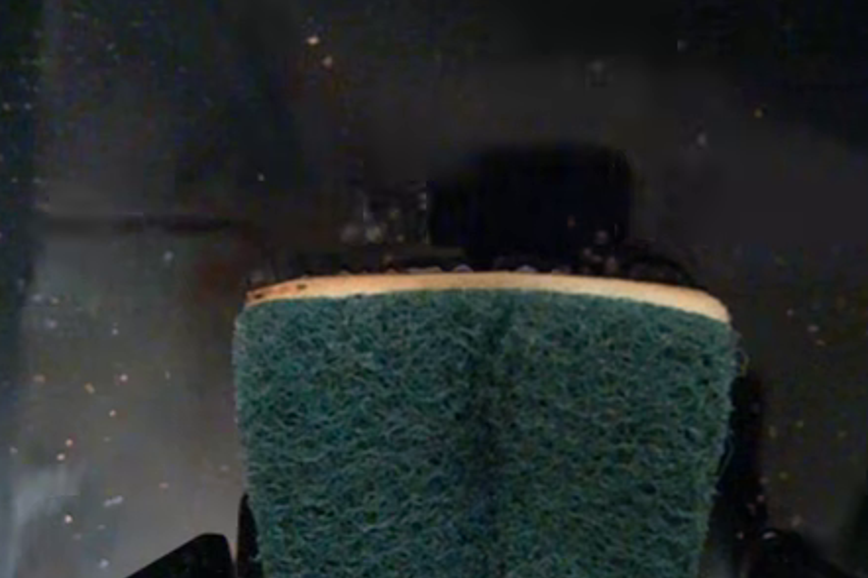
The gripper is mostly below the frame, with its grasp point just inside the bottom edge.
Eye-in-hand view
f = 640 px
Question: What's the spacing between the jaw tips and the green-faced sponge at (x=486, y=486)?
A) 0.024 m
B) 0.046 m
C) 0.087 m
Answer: A

